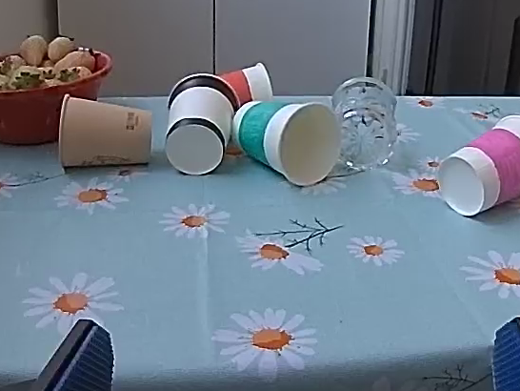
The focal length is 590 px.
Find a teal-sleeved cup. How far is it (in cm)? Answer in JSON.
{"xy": [288, 139], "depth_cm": 50.2}
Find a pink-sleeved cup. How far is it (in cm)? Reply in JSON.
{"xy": [497, 163], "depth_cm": 46.9}
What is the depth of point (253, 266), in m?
0.405
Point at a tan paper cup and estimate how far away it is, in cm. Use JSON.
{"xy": [106, 131], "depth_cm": 51.4}
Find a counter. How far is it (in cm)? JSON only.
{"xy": [304, 289], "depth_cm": 38.4}
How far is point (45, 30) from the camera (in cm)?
163.2
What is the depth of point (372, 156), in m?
0.561
